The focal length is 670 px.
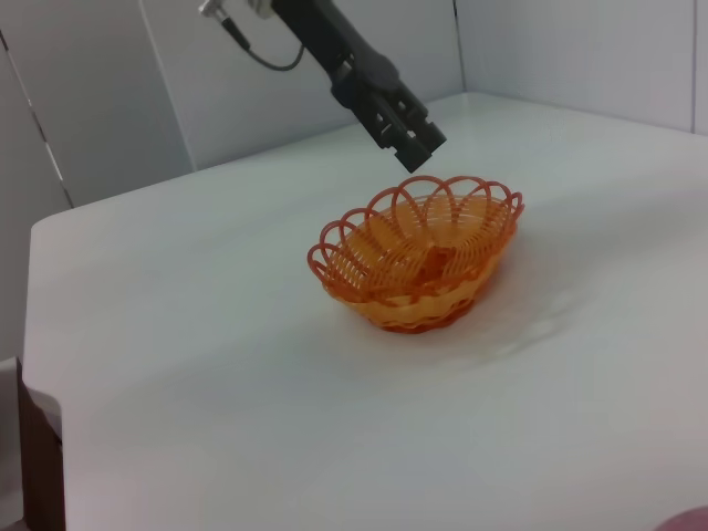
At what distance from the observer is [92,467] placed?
1.152 ft

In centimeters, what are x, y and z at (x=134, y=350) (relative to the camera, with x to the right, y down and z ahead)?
(-15.4, 5.7, 45.8)

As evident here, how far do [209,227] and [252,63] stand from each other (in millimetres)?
290

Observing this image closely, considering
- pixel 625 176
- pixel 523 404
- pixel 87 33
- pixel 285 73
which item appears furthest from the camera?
pixel 87 33

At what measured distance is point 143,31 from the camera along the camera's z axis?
811 millimetres

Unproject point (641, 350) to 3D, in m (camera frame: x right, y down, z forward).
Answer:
(0.144, 0.043, 0.348)

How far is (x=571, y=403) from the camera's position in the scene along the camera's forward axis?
322mm

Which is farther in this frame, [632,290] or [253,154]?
[253,154]

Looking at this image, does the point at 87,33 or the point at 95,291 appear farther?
the point at 87,33

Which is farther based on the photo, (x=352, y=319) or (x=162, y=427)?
(x=352, y=319)

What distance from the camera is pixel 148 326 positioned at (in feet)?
1.59

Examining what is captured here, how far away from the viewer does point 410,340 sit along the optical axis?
0.40m

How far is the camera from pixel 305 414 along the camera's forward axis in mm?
355

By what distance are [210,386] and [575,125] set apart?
0.50 metres

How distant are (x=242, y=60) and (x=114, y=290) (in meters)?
0.40

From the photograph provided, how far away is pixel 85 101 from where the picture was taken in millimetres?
1035

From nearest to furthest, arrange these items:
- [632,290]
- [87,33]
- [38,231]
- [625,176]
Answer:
[632,290] → [625,176] → [38,231] → [87,33]

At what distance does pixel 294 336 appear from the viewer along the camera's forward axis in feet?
1.42

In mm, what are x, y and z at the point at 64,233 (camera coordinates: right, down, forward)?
(-318, -36, 726)

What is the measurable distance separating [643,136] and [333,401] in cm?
44.4

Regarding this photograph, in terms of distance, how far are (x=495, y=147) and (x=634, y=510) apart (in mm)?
495

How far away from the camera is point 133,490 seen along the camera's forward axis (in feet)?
1.08

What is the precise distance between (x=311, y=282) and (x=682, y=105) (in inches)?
15.26
